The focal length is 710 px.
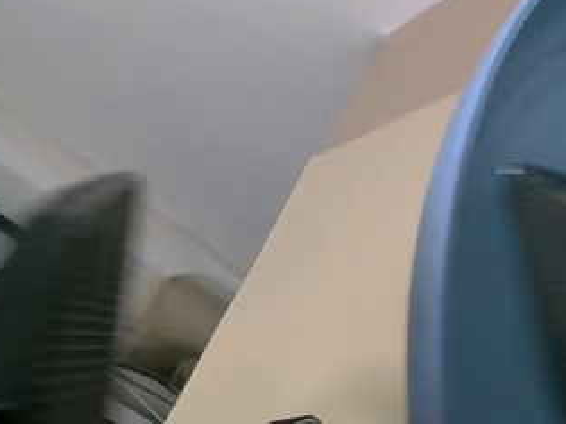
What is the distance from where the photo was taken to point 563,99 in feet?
0.44

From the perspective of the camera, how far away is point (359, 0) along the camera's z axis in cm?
84.8

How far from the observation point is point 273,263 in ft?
2.40

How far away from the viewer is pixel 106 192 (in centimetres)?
9.4

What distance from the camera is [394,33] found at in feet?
2.82

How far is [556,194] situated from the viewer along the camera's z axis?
0.293 feet

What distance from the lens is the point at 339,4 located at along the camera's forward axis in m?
0.86

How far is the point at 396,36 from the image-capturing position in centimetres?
84.1
